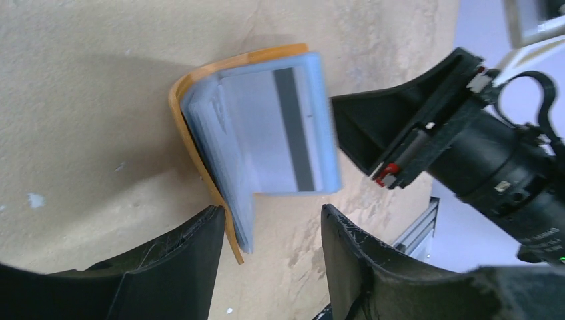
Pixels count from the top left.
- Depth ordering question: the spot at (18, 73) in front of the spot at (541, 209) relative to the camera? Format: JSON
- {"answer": true}
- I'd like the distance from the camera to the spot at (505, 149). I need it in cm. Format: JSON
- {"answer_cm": 17.3}
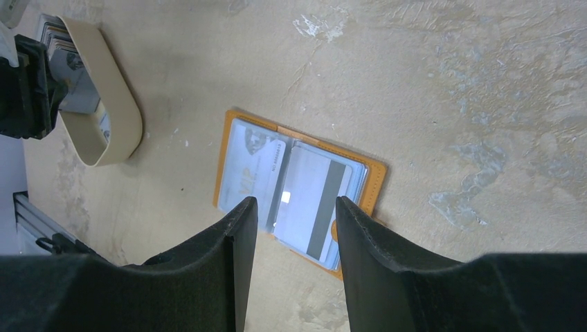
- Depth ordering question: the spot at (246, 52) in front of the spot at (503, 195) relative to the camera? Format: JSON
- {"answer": false}
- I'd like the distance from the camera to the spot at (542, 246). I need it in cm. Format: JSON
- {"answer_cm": 17.8}
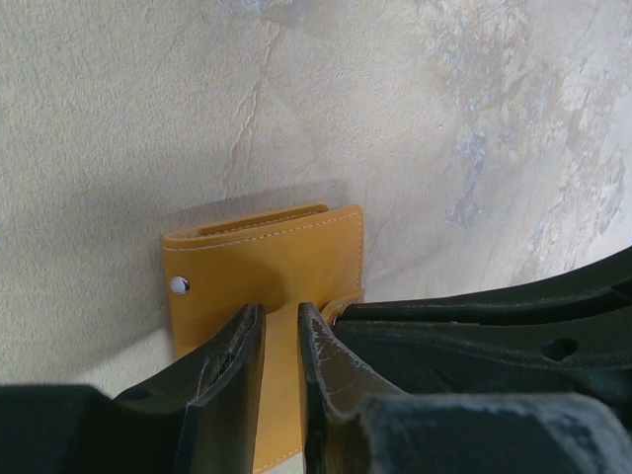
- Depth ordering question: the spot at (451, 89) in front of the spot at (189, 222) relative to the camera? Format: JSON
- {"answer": false}
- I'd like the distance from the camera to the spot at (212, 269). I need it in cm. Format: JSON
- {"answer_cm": 14.0}
